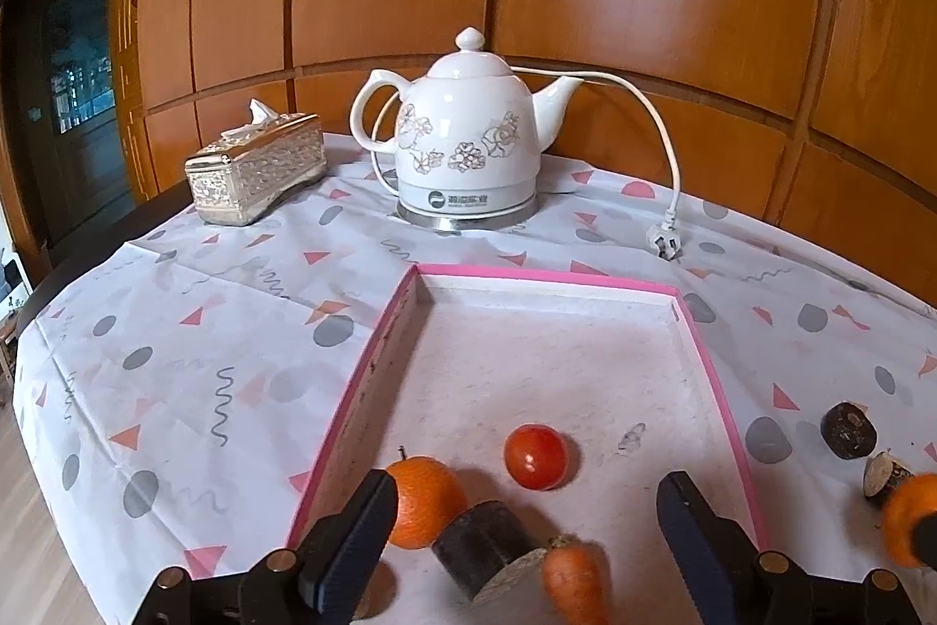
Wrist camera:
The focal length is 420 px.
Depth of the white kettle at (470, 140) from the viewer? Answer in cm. I'd estimate 33 cm.
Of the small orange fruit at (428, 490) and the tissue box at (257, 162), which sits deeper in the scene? That's the tissue box.
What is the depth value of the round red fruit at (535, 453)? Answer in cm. 18 cm, roughly.
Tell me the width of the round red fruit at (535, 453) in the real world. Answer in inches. 1 in or so.
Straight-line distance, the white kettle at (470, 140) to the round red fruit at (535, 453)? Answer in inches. Somewhere around 11 in.
